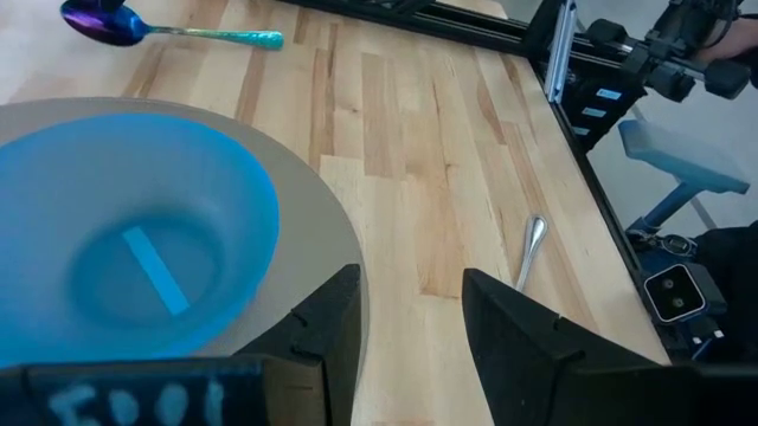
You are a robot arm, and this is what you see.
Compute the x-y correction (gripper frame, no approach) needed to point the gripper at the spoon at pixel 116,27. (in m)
0.256 m to the left; 0.099 m up
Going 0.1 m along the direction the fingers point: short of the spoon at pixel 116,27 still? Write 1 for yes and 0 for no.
1
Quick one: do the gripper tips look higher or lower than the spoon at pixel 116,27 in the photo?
lower
